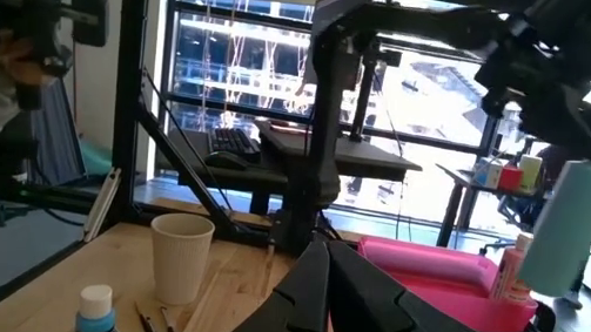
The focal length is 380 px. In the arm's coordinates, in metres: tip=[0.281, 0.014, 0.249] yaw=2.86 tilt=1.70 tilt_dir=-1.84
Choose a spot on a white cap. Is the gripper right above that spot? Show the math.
White cap: at (96, 293)
Spot straight below the gripper: below the image
Offset right in the image ≈ -0.168 m
Offset up in the image ≈ 0.215 m
Image right, in the arm's axes = (cos(yaw), sin(yaw)) = (cos(2.86), sin(2.86)) = (-0.961, 0.278)
Image up, in the arm's axes = (-sin(yaw), cos(yaw)) = (-0.278, -0.961)
Move = offset right × image right + offset up × image up = -0.168 × (-0.961, 0.278) + 0.215 × (-0.278, -0.961) = (0.102, -0.253) m
Goal = tip + move = (0.281, 0.014) + (0.102, -0.253) = (0.383, -0.239) m
Length of the move = √(0.102² + (-0.253)²) = 0.273 m
Lined up (within 0.02 m)? 0.273 ≥ 0.02, so no
